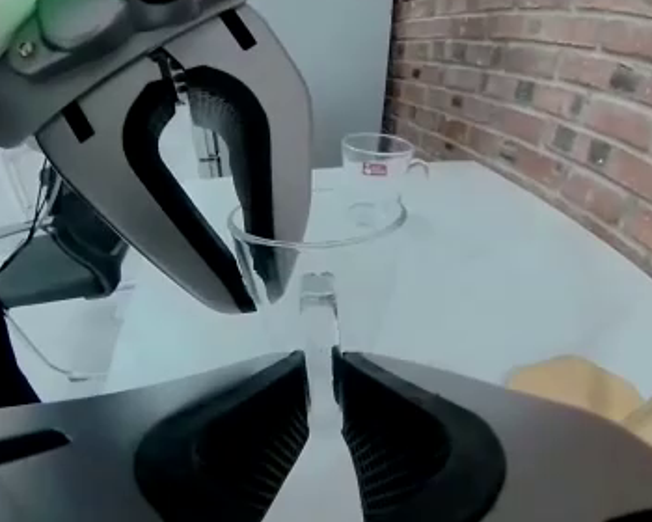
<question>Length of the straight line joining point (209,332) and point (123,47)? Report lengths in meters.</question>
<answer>0.201 m</answer>
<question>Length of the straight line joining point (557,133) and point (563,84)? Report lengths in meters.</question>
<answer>0.081 m</answer>
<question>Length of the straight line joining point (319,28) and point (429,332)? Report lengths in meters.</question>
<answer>0.722 m</answer>
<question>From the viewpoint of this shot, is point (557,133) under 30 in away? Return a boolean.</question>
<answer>true</answer>
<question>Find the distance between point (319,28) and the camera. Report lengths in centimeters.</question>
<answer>55.7 cm</answer>
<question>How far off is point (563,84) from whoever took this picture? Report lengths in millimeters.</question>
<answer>315 mm</answer>
